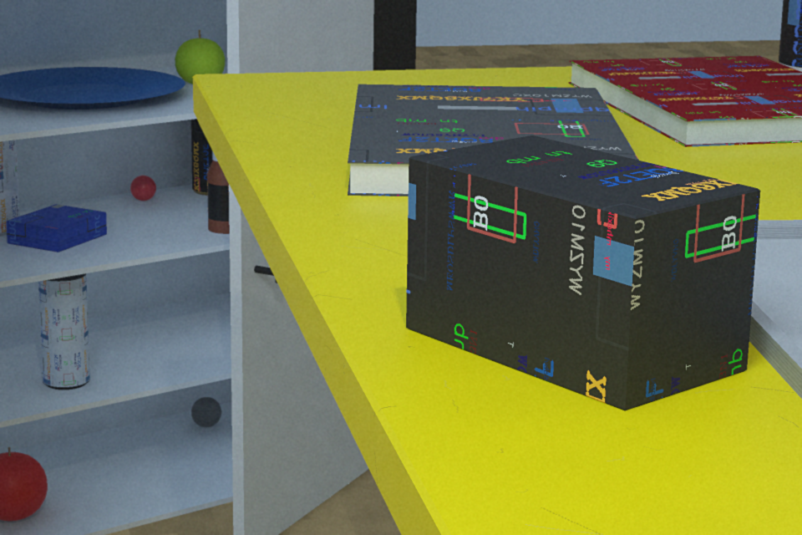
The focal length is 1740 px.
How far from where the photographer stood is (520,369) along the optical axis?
2.174ft

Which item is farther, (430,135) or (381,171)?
(430,135)

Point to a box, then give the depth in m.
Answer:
(582, 267), 0.628 m

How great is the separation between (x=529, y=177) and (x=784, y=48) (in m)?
0.659

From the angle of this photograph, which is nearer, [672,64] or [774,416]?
[774,416]

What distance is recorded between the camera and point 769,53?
5371 mm

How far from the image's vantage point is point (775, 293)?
2.483ft

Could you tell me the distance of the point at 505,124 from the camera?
1021 millimetres

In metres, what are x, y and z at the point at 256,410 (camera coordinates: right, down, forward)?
(-0.158, 0.156, 1.894)

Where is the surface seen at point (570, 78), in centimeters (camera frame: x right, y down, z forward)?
(12.5, -14.0, 128.3)

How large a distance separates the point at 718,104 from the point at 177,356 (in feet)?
3.615

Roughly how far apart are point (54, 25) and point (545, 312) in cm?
155.2

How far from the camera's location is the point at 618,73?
1.209 metres

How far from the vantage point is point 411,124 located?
101.7cm

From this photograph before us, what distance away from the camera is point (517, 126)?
3.338ft

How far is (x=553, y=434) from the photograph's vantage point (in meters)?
0.603

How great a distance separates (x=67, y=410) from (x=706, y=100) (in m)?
1.011

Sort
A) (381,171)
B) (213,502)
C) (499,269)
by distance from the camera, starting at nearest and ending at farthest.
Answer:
(499,269)
(381,171)
(213,502)
